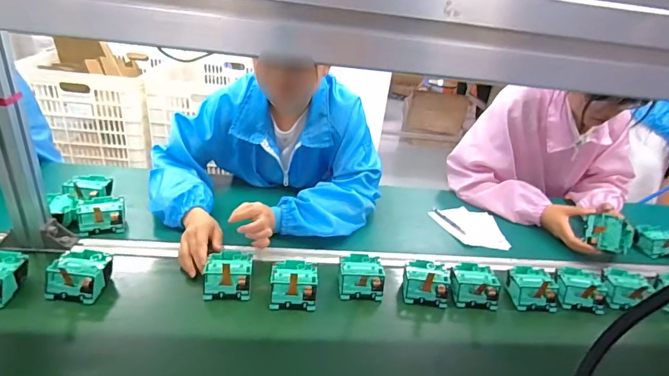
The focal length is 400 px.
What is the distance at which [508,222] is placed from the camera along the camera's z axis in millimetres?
921

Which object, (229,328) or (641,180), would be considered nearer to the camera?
(229,328)

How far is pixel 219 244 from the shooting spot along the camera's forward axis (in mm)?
691

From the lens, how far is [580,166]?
3.410ft

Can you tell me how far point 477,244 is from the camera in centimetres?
82.5

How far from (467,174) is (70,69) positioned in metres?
1.470

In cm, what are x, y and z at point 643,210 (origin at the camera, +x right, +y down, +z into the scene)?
(78.8, 5.8, 101.6)

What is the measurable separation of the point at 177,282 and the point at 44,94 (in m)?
1.192

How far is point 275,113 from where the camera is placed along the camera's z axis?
35.64 inches

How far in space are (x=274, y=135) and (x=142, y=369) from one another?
1.677 feet

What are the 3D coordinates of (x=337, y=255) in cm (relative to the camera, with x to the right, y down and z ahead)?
(0.5, 12.1, 71.7)

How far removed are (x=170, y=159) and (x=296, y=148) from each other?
266 millimetres

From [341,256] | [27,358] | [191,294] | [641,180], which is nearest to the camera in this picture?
[27,358]

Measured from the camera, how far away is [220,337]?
0.592 m

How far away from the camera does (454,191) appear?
3.379 feet

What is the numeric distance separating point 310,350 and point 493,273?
1.125 ft

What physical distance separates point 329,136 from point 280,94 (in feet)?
0.521

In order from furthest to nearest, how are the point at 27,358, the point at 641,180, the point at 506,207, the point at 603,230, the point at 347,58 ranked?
1. the point at 641,180
2. the point at 506,207
3. the point at 603,230
4. the point at 27,358
5. the point at 347,58

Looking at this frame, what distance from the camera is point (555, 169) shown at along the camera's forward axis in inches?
40.72

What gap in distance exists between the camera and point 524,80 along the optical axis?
0.634 feet

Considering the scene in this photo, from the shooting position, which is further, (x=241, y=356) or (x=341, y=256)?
(x=341, y=256)

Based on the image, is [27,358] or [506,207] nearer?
[27,358]

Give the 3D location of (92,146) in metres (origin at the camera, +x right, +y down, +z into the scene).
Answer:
(-0.930, -0.159, 1.528)
